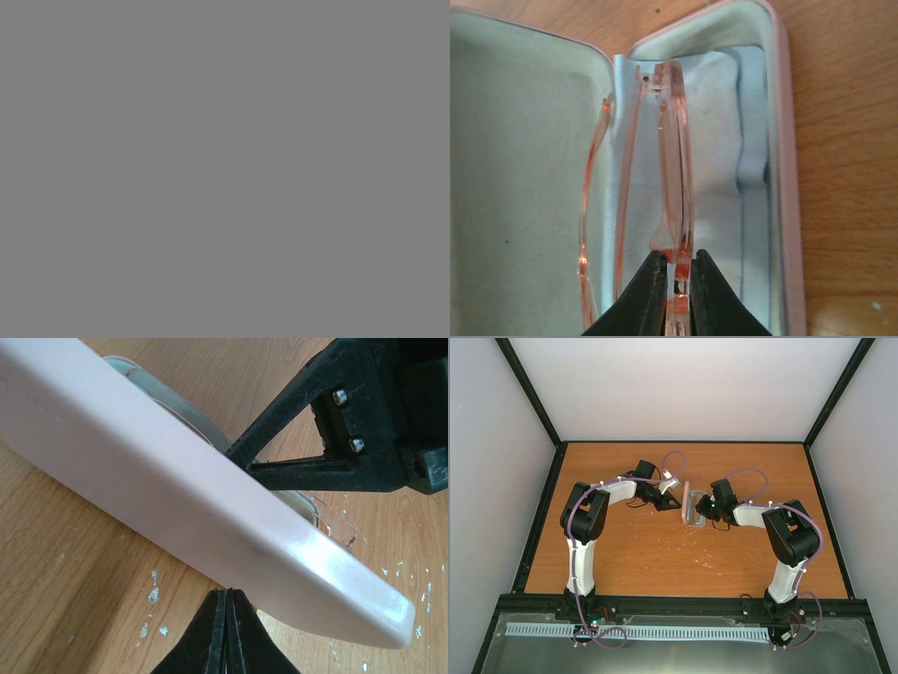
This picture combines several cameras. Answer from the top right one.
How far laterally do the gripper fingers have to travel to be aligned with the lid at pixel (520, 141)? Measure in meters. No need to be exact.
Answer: 0.06 m to the left
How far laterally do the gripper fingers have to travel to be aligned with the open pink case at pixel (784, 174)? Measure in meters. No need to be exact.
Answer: 0.03 m to the right
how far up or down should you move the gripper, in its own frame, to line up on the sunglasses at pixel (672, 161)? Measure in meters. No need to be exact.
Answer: 0.02 m up
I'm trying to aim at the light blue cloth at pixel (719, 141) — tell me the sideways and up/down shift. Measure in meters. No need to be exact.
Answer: 0.02 m to the right and 0.03 m up
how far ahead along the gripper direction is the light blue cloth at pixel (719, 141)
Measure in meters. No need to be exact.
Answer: 0.03 m
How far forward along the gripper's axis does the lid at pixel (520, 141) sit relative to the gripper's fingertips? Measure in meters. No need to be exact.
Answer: 0.02 m
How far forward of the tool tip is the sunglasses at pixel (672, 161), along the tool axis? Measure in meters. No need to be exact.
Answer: 0.03 m
